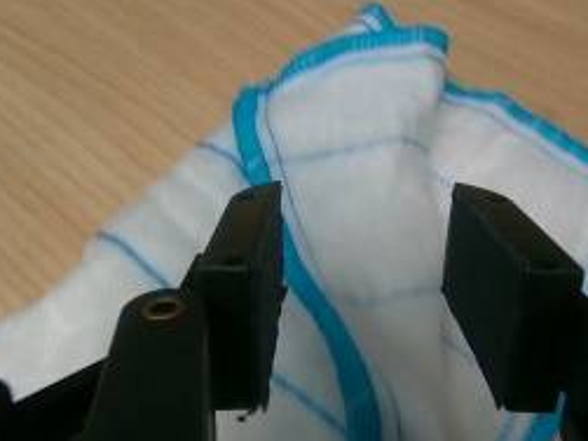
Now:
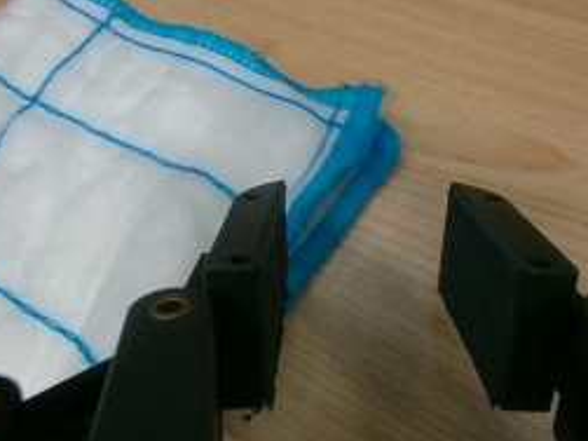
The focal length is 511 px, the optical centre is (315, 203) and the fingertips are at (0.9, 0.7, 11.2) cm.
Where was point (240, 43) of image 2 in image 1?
[528, 111]
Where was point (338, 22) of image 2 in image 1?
out of view
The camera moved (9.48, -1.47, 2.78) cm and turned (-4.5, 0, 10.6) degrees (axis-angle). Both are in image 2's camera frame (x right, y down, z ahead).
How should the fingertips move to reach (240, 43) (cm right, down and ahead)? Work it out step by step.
Match in image 1: (528, 111)
Lens distortion: small
Corrected for the turn = (528, 111) rotated by (4.5, 0, -10.6) degrees = (508, 30)
Parallax in x = 508 - 240 = 268 px
Pixels from centre = 508 - 315 = 193 px
Depth = (focal length * move right - pixels from centre * move ahead) / parallax = (511 * 9.48 - 193 * 2.78) / 268 = (4844.28 - 536.54) / 268 = 4307.74 / 268 = 16.1 cm
Right of the camera = (x - centre x) * depth / focal length = (240 - 315) * 16.1 / 511 = -2.4 cm
Down from the camera = (y - centre y) * depth / focal length = (43 - 203) * 16.1 / 511 = -5.0 cm
Offset = (right, down, depth) - fingertips = (-2.4, -5.0, 16.1) - (0.9, 0.7, 11.2) = (-3.3, -5.7, 4.9) cm
Would the fingertips close on that exact spot? no
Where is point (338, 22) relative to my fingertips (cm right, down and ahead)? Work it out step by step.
Match in image 1: out of view, so can't triangulate
Depth ~ 16.3 cm
Right of the camera = (x - centre x) * depth / focal length = (338 - 315) * 16.3 / 511 = 0.7 cm
Down from the camera = (y - centre y) * depth / focal length = (22 - 203) * 16.3 / 511 = -5.8 cm
Offset = (right, down, depth) - fingertips = (0.7, -5.8, 16.3) - (0.9, 0.7, 11.2) = (-0.2, -6.5, 5.1) cm
Would the fingertips close on that exact spot? no
